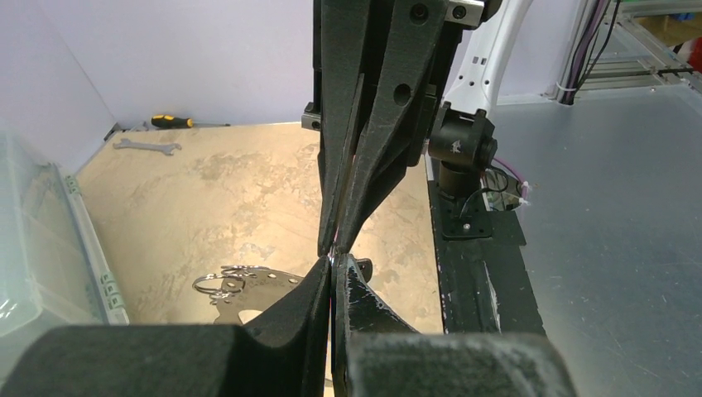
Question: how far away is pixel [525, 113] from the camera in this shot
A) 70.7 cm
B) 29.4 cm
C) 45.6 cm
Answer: A

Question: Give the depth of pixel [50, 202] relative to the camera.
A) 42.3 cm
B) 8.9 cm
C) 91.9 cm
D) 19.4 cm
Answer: A

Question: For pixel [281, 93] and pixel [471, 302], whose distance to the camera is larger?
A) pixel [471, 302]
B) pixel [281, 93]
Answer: B

